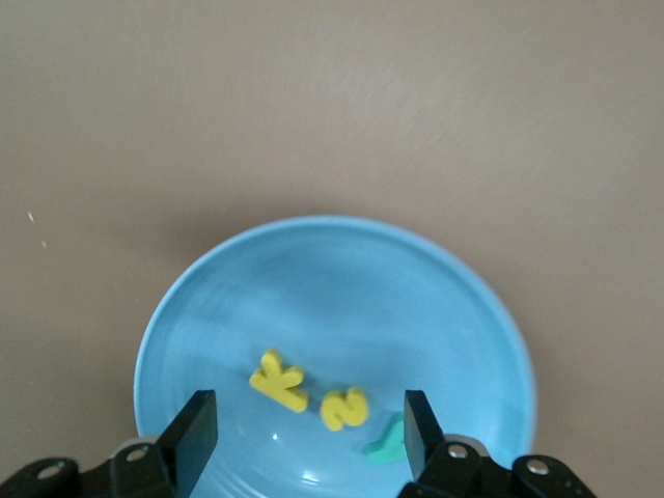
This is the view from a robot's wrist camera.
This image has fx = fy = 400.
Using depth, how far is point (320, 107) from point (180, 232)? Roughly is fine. around 4 in
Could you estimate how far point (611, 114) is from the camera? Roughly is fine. around 7 in
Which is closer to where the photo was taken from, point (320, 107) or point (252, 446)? point (320, 107)
